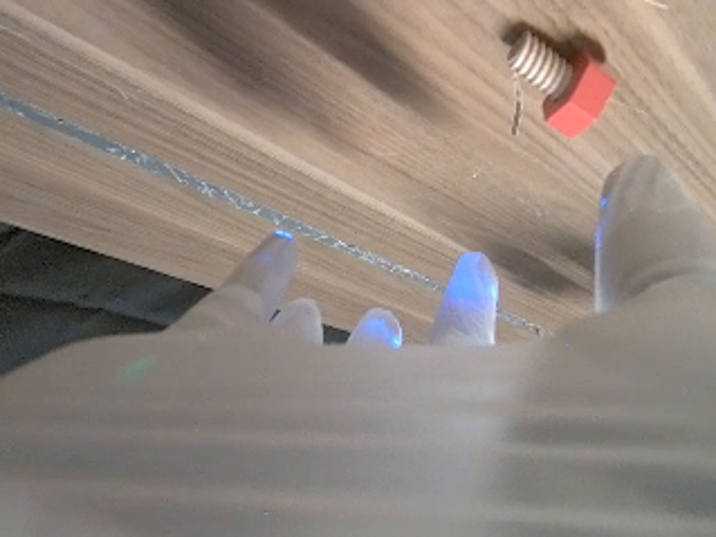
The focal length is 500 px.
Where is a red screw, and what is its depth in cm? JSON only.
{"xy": [580, 86], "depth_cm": 16.6}
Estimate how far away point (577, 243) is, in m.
0.320
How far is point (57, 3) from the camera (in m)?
0.187
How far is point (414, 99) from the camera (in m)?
0.210
